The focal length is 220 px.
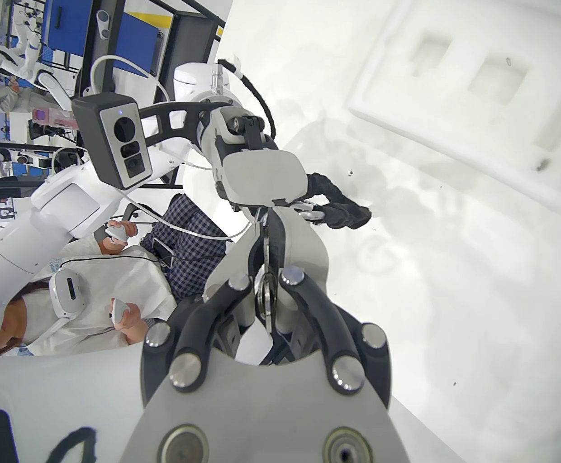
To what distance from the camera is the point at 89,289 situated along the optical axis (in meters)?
0.71

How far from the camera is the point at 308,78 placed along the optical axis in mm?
391

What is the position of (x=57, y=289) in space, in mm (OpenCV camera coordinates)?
(-689, 182, 617)

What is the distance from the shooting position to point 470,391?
0.32m

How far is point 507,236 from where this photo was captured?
10.72 inches

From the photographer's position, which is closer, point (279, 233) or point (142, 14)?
point (279, 233)

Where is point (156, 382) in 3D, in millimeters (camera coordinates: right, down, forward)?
(-34, 41, 57)

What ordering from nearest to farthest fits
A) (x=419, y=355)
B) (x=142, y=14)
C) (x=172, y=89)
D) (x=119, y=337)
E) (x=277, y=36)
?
(x=419, y=355) < (x=277, y=36) < (x=119, y=337) < (x=172, y=89) < (x=142, y=14)

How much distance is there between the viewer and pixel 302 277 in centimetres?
8.5

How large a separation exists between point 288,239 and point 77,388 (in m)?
0.38

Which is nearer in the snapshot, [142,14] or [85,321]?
[85,321]

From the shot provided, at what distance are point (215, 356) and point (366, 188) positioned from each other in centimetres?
36.4

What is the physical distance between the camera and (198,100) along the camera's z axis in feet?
0.74

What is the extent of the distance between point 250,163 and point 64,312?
85.4 cm

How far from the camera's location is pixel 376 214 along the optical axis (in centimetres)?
36.5

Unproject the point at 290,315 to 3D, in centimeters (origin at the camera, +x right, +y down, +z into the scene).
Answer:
(0.4, 3.4, 8.8)

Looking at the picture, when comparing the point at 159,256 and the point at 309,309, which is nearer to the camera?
the point at 309,309

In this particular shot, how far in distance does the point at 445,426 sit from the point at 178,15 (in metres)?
1.60

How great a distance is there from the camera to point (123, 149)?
0.500 feet

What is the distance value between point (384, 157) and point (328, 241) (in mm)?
177

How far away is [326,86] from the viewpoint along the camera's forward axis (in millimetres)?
374

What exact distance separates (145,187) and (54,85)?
2.92 metres

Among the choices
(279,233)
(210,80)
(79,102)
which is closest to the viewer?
(279,233)
